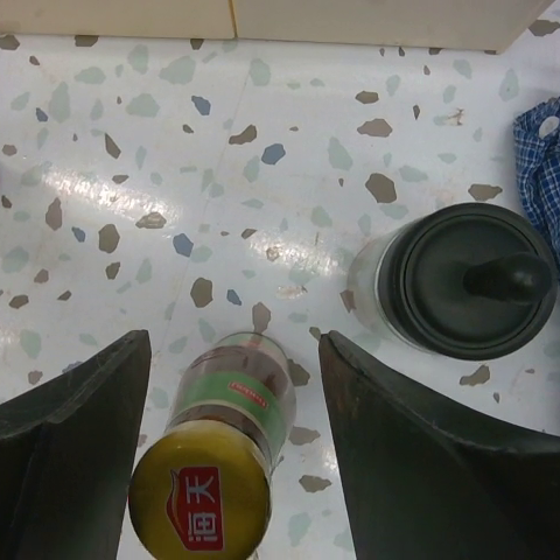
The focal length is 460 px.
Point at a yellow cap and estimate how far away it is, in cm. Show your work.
Pixel: (200, 502)
Endpoints: (130, 490), (268, 490)
Size in the image = 268 - 130 = 138 px
Physical size ≈ 3.3 cm
Distance from the camera = focal length * physical size / size in the image = 460 * 3.3 / 138 = 11.0 cm
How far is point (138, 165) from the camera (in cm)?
30.0
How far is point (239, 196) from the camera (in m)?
0.294
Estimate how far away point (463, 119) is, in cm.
28.2
